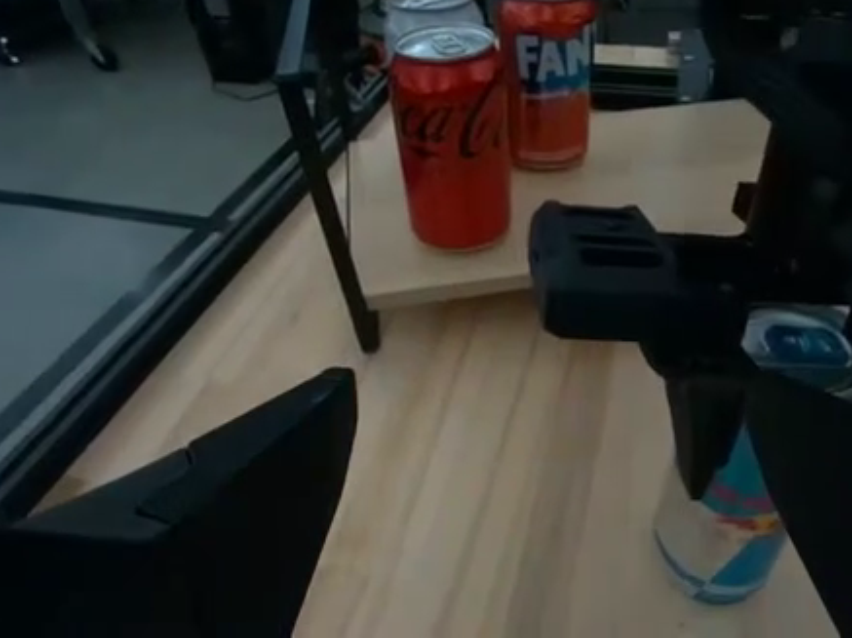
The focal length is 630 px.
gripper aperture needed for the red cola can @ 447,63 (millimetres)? Around 58 mm, I'd say.
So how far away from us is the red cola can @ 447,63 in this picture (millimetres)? Around 319 mm.
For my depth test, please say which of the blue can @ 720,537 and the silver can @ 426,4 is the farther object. The silver can, I'd say.
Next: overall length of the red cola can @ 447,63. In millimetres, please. I'd guess 126 mm.
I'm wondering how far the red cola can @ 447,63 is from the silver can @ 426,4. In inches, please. Roughly 3.7 in.
